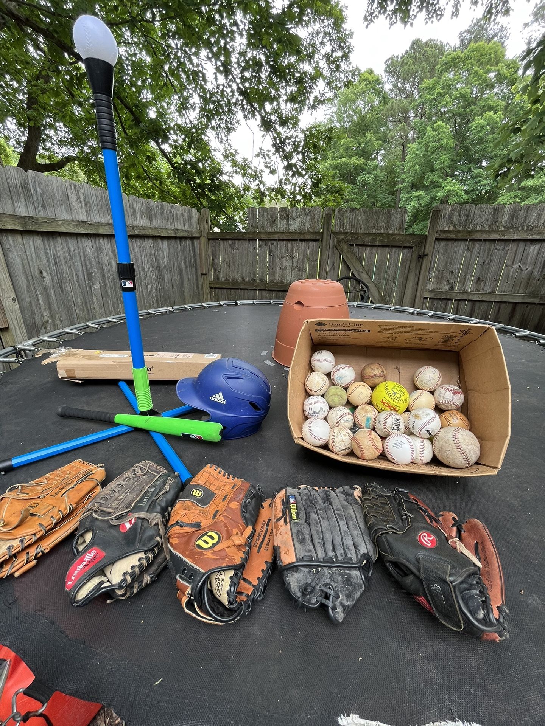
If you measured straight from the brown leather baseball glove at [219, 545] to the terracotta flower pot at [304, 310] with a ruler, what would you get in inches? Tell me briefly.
It comes to 31.9 inches.
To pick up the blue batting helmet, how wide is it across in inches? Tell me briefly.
Probably around 7.9 inches.
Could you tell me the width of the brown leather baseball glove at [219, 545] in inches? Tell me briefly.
roughly 6.8 inches
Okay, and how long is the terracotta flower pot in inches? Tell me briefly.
It's about 13.3 inches long.
